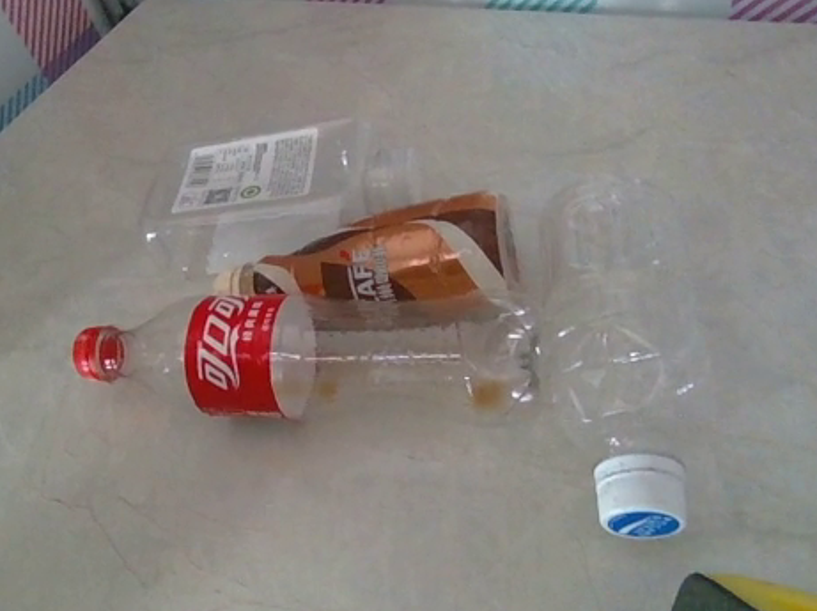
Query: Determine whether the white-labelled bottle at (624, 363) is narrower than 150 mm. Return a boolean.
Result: True
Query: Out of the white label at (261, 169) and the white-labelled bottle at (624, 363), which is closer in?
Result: The white-labelled bottle.
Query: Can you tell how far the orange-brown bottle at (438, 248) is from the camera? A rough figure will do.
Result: Around 328 mm.
